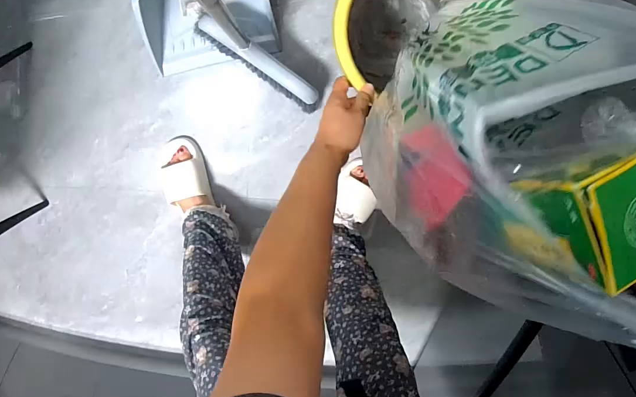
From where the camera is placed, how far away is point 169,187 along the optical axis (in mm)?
801

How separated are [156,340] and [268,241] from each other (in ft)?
3.43

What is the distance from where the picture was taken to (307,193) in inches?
13.75

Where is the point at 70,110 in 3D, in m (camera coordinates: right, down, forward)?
(-0.657, -0.254, 0.768)

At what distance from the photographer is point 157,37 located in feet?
2.18

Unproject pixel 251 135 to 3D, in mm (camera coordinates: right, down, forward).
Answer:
(-152, -144, 799)

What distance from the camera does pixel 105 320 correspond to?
110.7 centimetres

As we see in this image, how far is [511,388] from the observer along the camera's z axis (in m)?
0.56

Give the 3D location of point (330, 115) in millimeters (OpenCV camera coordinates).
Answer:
(13, -100, 428)

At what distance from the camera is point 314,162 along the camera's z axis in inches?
15.19

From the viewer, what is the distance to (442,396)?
799 mm

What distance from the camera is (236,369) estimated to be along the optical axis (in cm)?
23.0

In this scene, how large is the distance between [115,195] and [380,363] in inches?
31.42

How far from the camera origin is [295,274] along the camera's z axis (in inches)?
11.82
